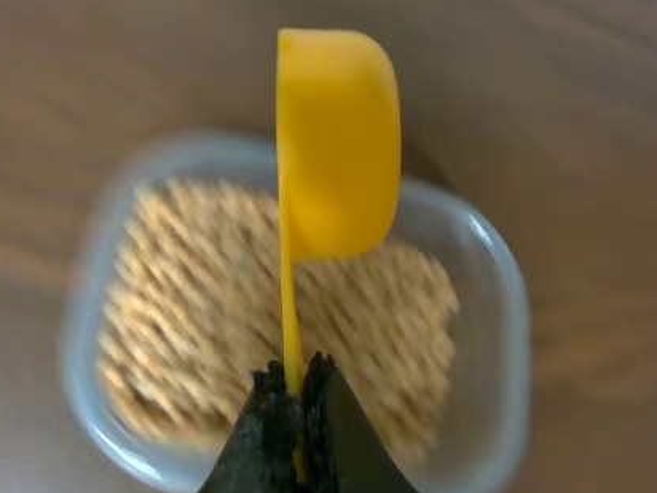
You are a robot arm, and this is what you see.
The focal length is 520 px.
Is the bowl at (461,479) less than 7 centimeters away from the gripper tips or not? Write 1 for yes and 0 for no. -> 0
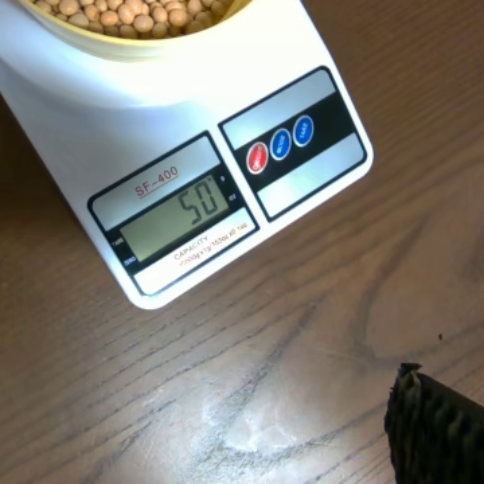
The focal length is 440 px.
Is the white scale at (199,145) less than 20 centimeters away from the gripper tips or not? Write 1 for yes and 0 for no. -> 1
